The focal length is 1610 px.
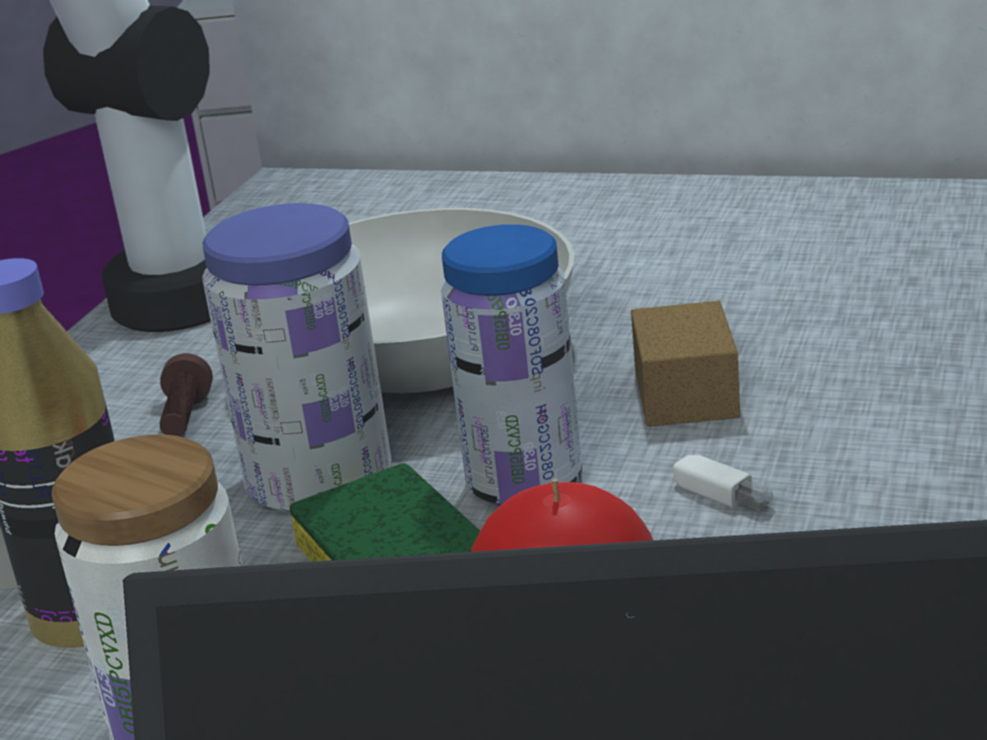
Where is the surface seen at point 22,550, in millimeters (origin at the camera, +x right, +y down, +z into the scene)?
(-216, 83, 740)

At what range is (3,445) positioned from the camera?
712mm

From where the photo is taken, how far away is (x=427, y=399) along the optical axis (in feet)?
3.108

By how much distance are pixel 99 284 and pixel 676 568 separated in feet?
9.544

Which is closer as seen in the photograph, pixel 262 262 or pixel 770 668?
pixel 770 668

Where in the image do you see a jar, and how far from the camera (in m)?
(295, 351), 0.797 m

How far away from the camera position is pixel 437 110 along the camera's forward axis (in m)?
1.293

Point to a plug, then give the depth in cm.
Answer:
[720,483], 80.8 cm

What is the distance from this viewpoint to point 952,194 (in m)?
1.140

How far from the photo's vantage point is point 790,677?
433 millimetres

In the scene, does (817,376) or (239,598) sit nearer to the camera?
(239,598)

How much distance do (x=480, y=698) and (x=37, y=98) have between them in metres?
3.874

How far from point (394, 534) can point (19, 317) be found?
0.202 meters

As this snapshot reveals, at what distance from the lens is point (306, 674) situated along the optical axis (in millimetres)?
444

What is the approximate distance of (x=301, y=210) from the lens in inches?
32.64

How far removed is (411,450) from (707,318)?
0.182 meters

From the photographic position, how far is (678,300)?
103.2cm

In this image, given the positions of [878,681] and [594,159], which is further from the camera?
[594,159]

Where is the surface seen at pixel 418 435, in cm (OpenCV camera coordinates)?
(-4.2, 3.7, 91.0)
